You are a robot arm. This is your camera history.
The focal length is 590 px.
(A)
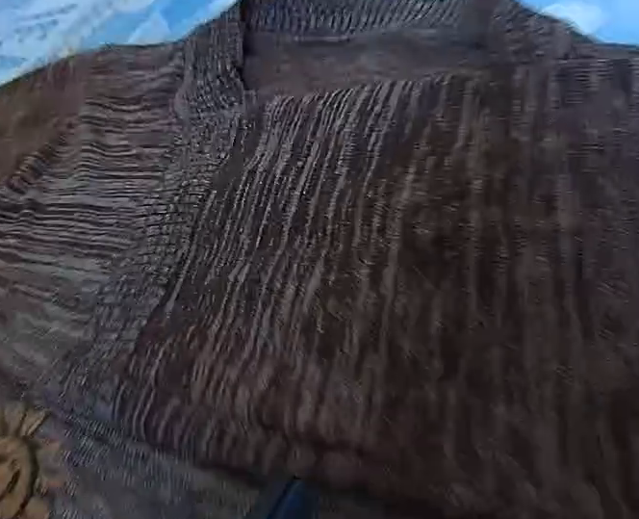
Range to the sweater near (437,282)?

151 mm from the camera.

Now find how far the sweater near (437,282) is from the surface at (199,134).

That's roughly 135 mm.

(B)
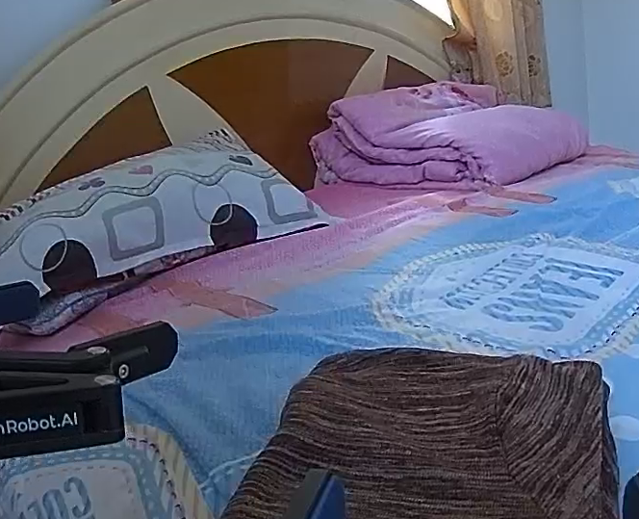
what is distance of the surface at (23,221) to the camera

That's 770 mm.

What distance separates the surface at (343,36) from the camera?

It's roughly 1418 mm from the lens.

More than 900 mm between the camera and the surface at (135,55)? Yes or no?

yes

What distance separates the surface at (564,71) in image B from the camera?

I'd say 2193 mm.

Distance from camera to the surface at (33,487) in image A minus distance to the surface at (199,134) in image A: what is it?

-88 mm, approximately.

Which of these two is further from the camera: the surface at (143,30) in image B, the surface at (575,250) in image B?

The surface at (143,30) in image B is further.

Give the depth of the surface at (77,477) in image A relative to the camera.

151 mm from the camera.

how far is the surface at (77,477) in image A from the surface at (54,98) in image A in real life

I get 244 mm.

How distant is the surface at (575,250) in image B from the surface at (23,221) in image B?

Looks like 752 mm.

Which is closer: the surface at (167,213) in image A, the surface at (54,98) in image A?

Looks like the surface at (167,213) in image A.

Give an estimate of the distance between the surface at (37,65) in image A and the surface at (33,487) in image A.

approx 328 mm

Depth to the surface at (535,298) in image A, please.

Depth: 138 mm.

